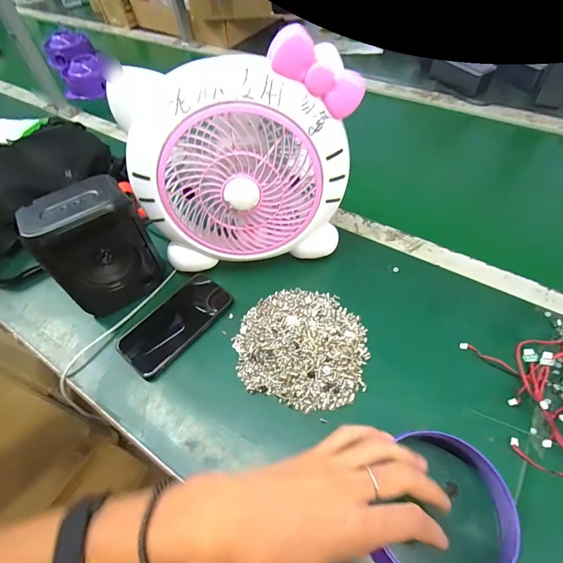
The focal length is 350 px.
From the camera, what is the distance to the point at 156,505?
24.5 centimetres

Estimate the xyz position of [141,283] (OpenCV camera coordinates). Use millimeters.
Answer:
(-188, 3, 470)

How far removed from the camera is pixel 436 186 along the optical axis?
1098 mm

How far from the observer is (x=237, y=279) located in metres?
0.51

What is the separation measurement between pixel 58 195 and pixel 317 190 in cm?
29.3

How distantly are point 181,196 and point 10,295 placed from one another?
32.0 centimetres

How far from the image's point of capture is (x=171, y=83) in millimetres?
336

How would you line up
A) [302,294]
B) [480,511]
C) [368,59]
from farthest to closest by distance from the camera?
1. [368,59]
2. [302,294]
3. [480,511]

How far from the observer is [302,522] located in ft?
0.75

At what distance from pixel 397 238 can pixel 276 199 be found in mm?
209

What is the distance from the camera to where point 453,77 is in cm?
71.5

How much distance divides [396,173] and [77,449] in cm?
108.5

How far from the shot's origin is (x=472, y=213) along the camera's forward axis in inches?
43.15

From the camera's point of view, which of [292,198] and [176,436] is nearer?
[176,436]

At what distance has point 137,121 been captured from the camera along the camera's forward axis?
0.36 metres

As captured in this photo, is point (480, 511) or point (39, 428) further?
point (39, 428)

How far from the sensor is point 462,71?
2.321ft

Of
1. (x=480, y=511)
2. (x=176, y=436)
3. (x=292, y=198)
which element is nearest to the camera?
(x=480, y=511)

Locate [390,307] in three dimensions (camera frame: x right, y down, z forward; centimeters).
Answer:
(14.4, 3.4, 46.6)

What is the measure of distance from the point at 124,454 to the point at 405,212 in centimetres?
104.0

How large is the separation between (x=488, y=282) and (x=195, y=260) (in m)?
0.39

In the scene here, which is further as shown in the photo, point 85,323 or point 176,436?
point 85,323

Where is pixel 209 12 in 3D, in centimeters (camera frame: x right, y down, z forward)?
(-17.2, -64.7, 84.2)
